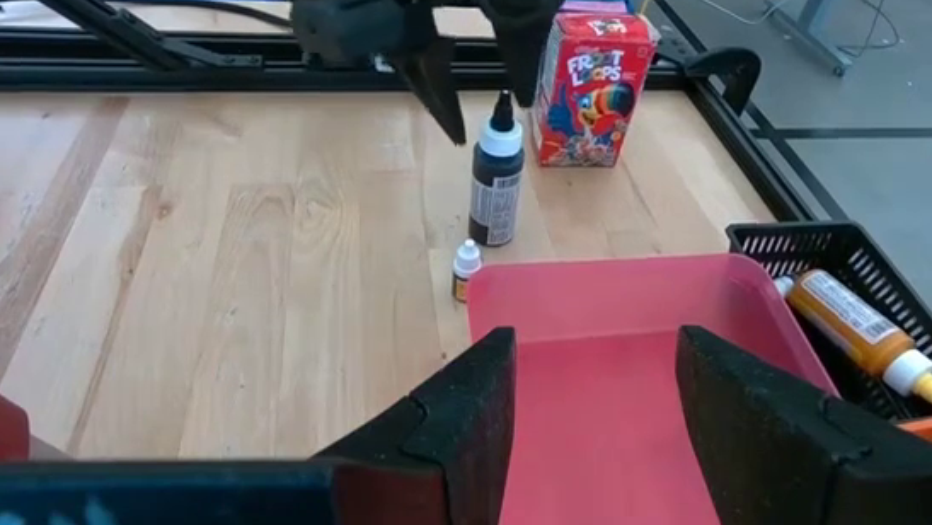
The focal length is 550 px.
Q: Do the fingers need to come up or go down in the wrist cam's view to aim at the pink tray at (604, 495)?
A: Down
Q: How far does the black basket at (794, 248) sit from the gripper fingertips?
A: 34.3cm
Q: Lateral offset direction of the pink tray at (604, 495) relative to the TCP: left or right?
A: Right
Q: Is the pink tray at (604, 495) beyond where the jaws end up after a 19cm advance along their pointing direction? True or false?
A: False
